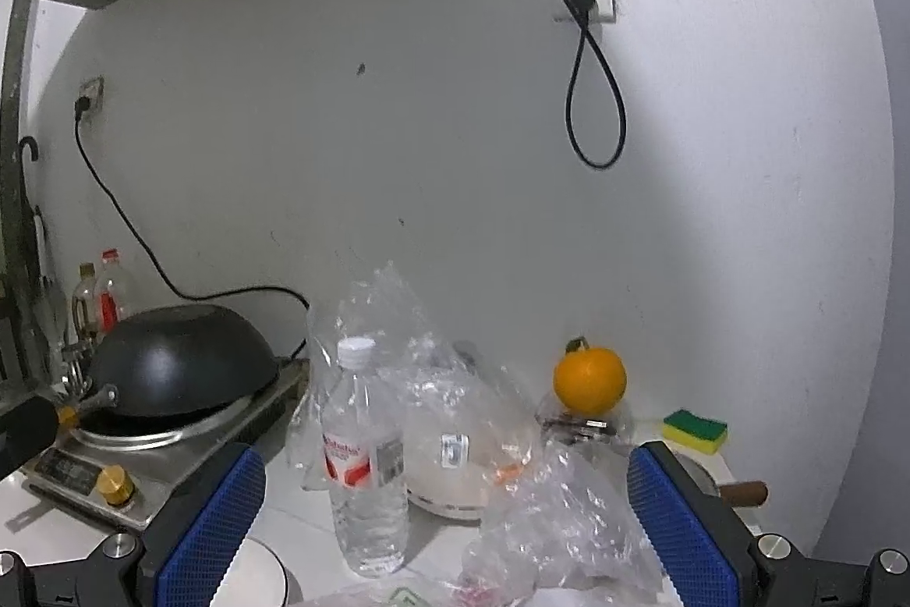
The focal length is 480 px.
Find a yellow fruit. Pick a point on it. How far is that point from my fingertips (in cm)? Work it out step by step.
Where the fingertips would meet: at (449, 440), depth: about 12.9 cm
Yellow fruit: at (589, 381), depth: about 56.9 cm
Ahead = object depth - fingertip depth = 56.9 - 12.9 = 44.0 cm
Right of the fingertips: about 17.6 cm
Down from the fingertips: about 5.4 cm
Straight-line distance = sqrt(ahead^2 + right^2 + down^2) = sqrt(44.0^2 + 17.6^2 + 5.4^2) = 47.7 cm
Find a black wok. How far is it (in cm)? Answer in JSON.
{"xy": [172, 360], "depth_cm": 54.3}
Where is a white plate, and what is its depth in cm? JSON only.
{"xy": [250, 592], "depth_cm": 35.8}
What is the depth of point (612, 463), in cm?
39.6
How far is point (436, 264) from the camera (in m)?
0.698
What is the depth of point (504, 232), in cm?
66.5
